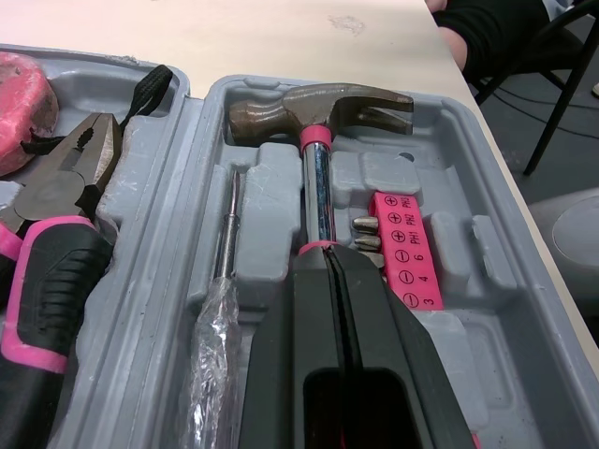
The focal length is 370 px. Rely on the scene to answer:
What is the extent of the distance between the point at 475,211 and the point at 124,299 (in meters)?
0.12

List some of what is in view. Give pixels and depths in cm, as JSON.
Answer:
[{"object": "hammer", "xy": [318, 111], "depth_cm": 15.1}, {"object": "thin screwdriver", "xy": [225, 243], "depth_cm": 11.3}]

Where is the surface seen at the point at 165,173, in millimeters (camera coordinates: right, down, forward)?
(-45, -19, 126)

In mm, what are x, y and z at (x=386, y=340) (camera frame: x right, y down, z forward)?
(15, 19, 62)

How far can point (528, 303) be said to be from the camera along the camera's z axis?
0.11 m

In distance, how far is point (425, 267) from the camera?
11.4cm

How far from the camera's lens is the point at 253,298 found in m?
0.11

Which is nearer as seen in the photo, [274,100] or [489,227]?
[489,227]

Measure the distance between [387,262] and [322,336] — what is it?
0.06 meters

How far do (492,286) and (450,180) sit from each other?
5.1 cm

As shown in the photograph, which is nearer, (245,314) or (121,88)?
(245,314)

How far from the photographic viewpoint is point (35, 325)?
89 mm

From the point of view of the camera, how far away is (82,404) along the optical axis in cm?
8.3

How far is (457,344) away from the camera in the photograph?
9.6 centimetres

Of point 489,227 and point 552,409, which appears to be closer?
point 552,409

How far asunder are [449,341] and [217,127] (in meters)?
0.11

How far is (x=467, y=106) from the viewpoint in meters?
0.18

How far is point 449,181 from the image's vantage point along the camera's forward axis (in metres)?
0.15
